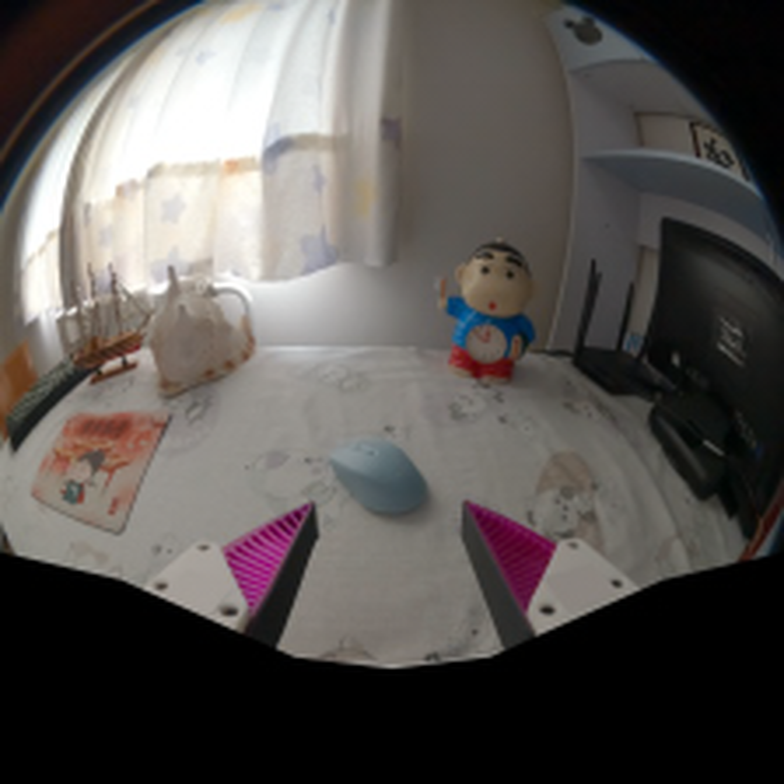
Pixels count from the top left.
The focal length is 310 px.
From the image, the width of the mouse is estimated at 2.3 inches.
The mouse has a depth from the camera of 10.5 inches.
